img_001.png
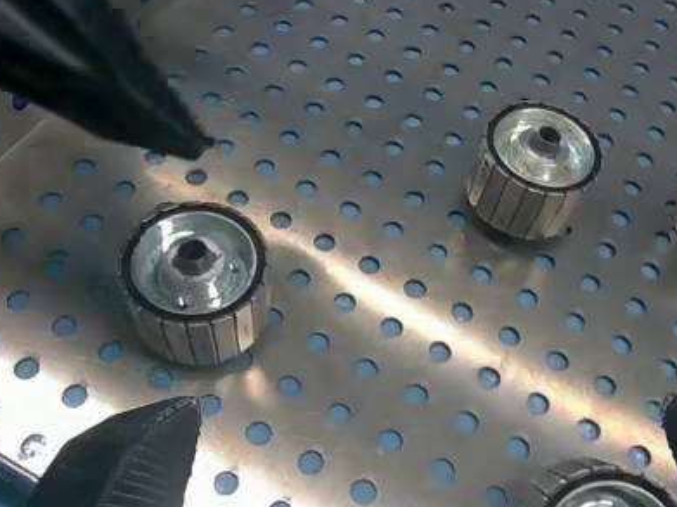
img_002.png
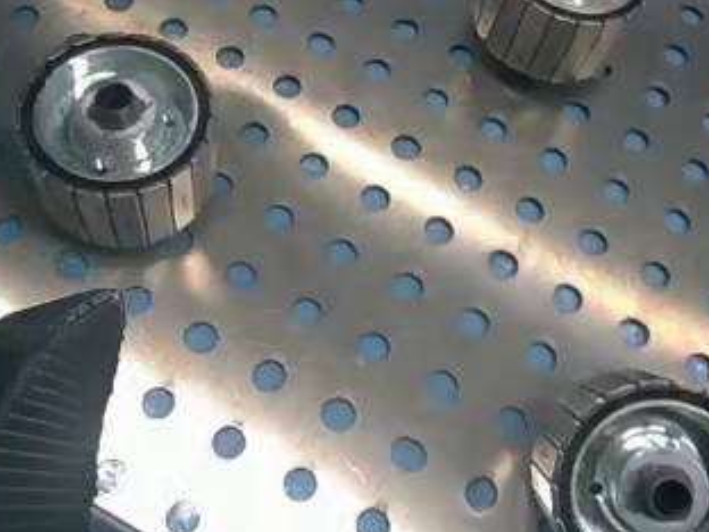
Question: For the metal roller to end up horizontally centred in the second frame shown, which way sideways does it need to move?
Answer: Right

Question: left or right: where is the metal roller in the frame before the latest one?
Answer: Left

